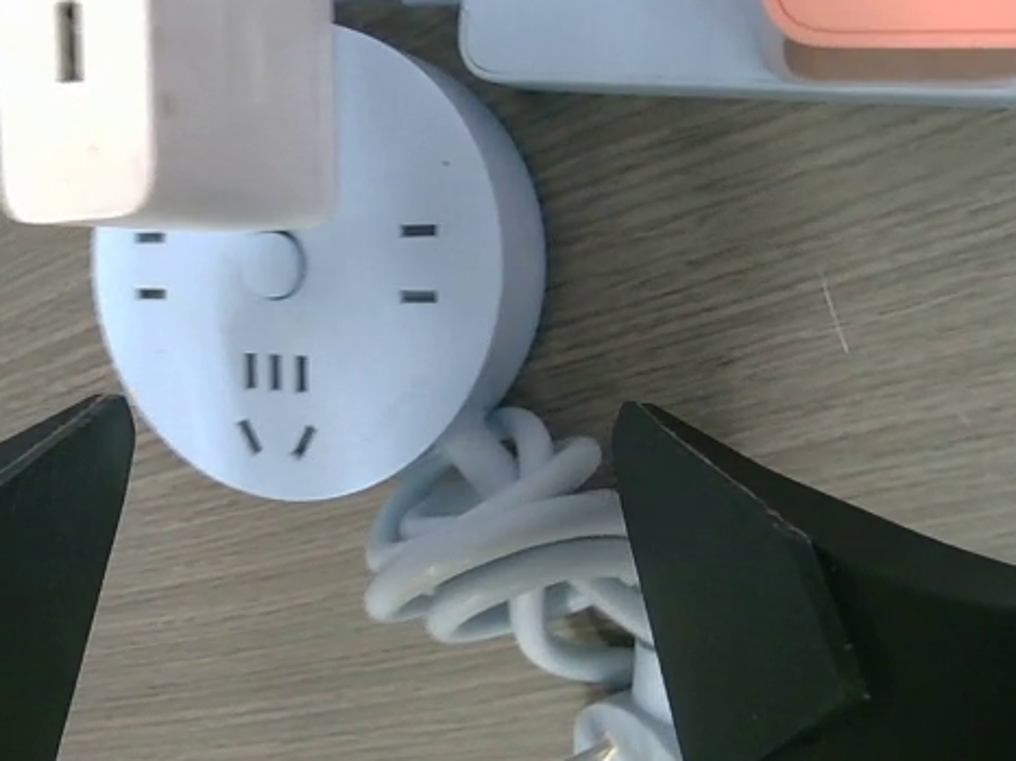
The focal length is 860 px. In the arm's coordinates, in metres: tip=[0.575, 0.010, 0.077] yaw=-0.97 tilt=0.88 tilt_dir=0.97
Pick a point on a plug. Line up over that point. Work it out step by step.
Plug: pixel (164, 35)
Going straight down, the gripper lands at: (412, 402)
Offset right in the image ≈ -0.015 m
Offset up in the image ≈ 0.059 m
Image right, in the arm's axes = (cos(yaw), sin(yaw)) = (cos(-0.97), sin(-0.97)) = (0.565, -0.825)
Image up, in the arm's axes = (-sin(yaw), cos(yaw)) = (0.825, 0.565)
Move = offset right · image right + offset up · image up = -0.015 · (0.565, -0.825) + 0.059 · (0.825, 0.565) = (0.040, 0.046) m
New position = tip + move = (0.575, 0.010) + (0.040, 0.046) = (0.615, 0.056) m
Length of the move = √(0.040² + 0.046²) = 0.061 m
Lined up before moving (within 0.02 m)? 0.061 ≥ 0.02, so no
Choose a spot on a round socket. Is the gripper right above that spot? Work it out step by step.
Round socket: pixel (336, 343)
Going straight down, the gripper lands at: (412, 402)
Offset right in the image ≈ -0.017 m
Offset up in the image ≈ 0.010 m
Image right, in the arm's axes = (cos(yaw), sin(yaw)) = (cos(-0.97), sin(-0.97)) = (0.565, -0.825)
Image up, in the arm's axes = (-sin(yaw), cos(yaw)) = (0.825, 0.565)
Move = offset right · image right + offset up · image up = -0.017 · (0.565, -0.825) + 0.010 · (0.825, 0.565) = (-0.001, 0.020) m
New position = tip + move = (0.575, 0.010) + (-0.001, 0.020) = (0.574, 0.030) m
Length of the move = √((-0.001)² + 0.020²) = 0.02002 m
Lined up (within 0.02 m)? 0.02002 ≥ 0.02, so no
